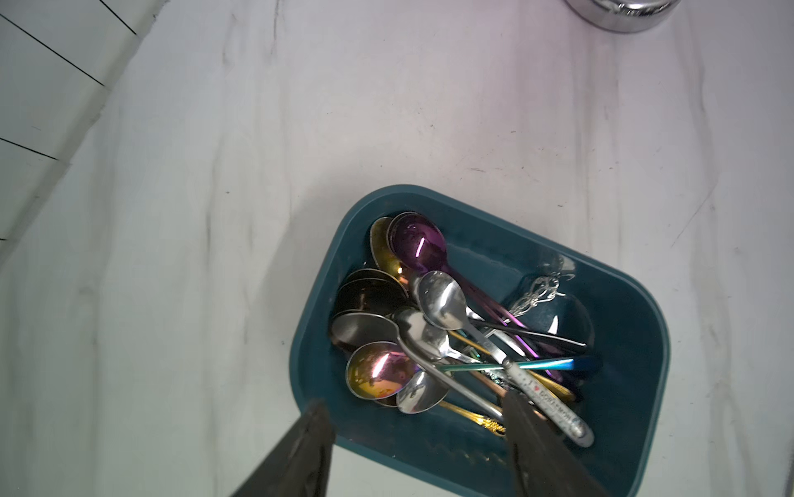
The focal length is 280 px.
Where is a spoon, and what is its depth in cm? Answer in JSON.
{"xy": [379, 371], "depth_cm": 20.7}
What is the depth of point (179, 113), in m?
0.242
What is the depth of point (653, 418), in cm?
18.7
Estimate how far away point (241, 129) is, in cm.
24.4
